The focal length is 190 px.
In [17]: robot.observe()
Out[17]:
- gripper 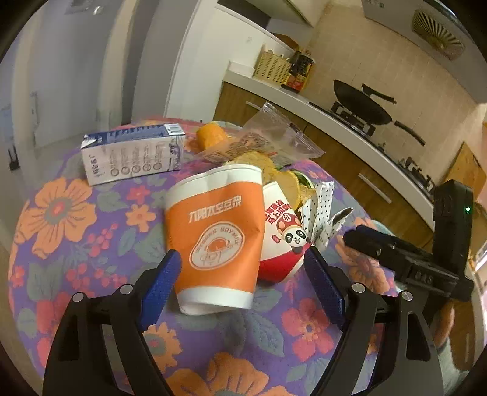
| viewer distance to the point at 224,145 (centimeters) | 21.4 |
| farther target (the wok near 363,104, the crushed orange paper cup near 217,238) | wok |
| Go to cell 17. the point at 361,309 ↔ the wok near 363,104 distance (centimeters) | 78.9 |
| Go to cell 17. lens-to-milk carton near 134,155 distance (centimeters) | 19.2 |
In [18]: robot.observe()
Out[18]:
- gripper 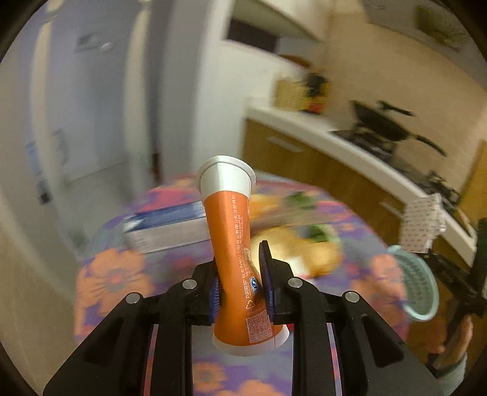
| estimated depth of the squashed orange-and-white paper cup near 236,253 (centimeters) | 9.6 |
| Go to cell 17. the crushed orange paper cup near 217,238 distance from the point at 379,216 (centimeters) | 60.6 |
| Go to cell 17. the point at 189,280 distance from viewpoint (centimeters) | 10.9 |
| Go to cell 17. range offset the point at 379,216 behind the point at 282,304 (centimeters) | 35.0 |
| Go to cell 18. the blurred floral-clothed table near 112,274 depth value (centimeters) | 21.4 |
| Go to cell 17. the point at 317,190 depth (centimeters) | 19.7 |
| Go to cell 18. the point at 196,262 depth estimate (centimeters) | 26.3 |
